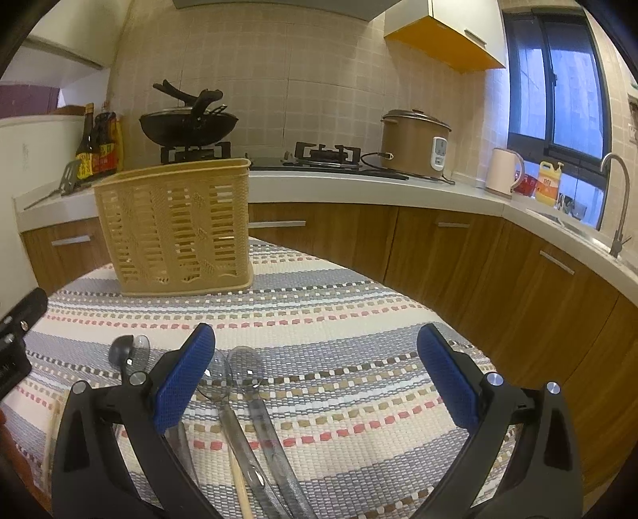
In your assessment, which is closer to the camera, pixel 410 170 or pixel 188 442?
pixel 188 442

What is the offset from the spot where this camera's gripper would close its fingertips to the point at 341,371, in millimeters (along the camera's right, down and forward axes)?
(20, 60, 69)

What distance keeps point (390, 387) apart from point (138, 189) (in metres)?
0.304

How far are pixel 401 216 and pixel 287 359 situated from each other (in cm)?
46.9

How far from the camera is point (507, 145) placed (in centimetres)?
101.9

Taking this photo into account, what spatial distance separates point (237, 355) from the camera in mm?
203

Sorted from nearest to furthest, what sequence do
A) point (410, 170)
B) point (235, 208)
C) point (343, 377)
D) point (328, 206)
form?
1. point (343, 377)
2. point (235, 208)
3. point (328, 206)
4. point (410, 170)

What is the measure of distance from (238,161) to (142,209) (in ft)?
0.417

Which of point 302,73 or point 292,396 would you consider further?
point 302,73

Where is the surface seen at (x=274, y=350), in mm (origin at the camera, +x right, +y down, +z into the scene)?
(-40, 83, 214)

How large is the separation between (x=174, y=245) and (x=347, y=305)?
0.683 feet

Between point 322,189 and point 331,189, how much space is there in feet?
0.062

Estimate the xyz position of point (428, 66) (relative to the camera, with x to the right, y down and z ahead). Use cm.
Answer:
(58.9, -102.6, 89.2)

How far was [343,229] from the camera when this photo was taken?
53.7 cm

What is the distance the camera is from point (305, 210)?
19.06 inches

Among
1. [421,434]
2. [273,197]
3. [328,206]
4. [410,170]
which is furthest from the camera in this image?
[410,170]

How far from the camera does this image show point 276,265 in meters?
0.347

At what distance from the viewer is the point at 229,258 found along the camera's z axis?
0.877 feet

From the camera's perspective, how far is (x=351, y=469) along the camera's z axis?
4.71 inches

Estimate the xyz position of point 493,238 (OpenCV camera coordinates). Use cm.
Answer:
(62.3, -7.7, 70.9)

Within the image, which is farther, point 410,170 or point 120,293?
point 410,170

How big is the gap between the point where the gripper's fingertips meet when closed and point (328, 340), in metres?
0.110

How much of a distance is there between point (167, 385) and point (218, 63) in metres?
1.104

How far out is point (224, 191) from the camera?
22.8cm

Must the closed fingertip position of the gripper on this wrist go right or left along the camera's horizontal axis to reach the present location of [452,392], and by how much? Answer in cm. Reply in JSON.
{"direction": "right", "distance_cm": 4.8}

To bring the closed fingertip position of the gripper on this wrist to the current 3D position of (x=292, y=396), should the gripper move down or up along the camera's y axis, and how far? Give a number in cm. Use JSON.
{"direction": "down", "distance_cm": 7.1}

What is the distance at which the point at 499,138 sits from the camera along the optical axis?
98.1 cm
